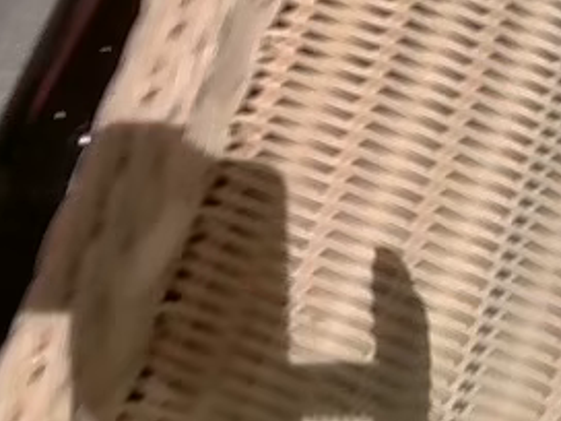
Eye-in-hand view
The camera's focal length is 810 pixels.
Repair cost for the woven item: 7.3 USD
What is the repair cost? The repair cost is 7.3 USD.
i need the depth for pixel (388, 98)
Round it. 21 cm
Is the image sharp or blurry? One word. Blurry
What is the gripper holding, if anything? No gripper can be seen holding anything in this photo, only a dark shadow on the woven surface.
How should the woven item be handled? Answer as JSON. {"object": "woven item", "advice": "Handle it gently and avoid snagging or bending the strands."}
Find the depth of pixel (71, 85). Round it. 19 cm
